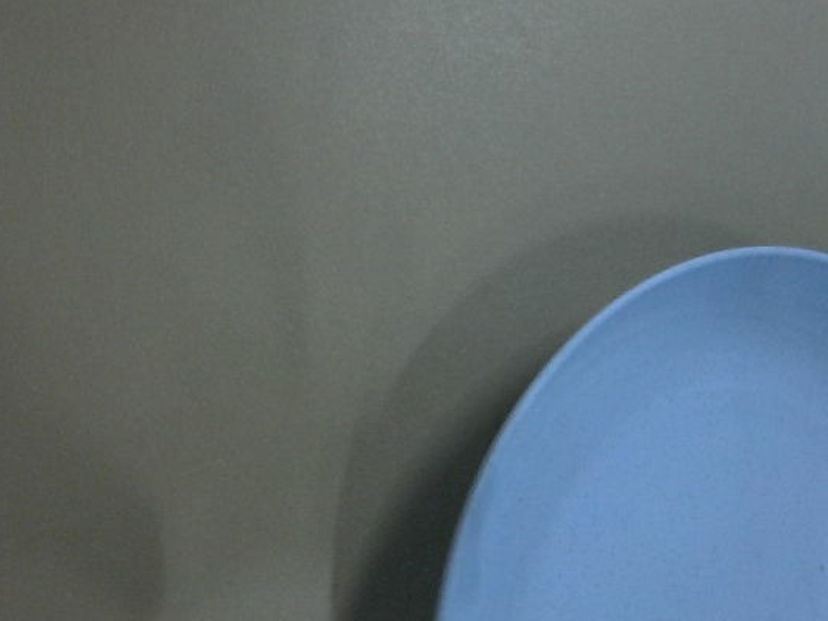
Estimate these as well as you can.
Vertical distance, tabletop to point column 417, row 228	0.0 centimetres.
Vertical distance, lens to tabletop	17.8 centimetres.
